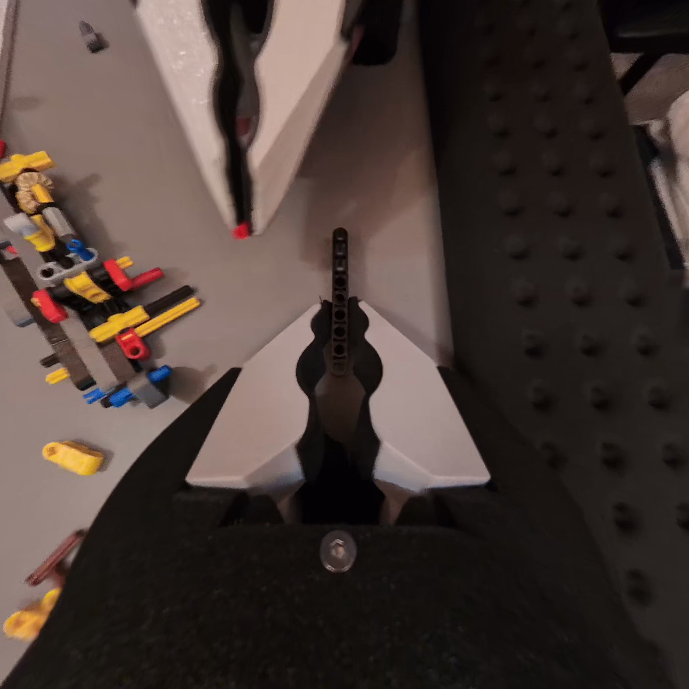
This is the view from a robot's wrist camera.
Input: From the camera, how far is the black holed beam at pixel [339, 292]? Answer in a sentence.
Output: The depth is 0.14 meters.
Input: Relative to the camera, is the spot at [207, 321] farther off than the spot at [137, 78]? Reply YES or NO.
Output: NO
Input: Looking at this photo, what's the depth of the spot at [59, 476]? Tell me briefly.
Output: About 0.14 meters.
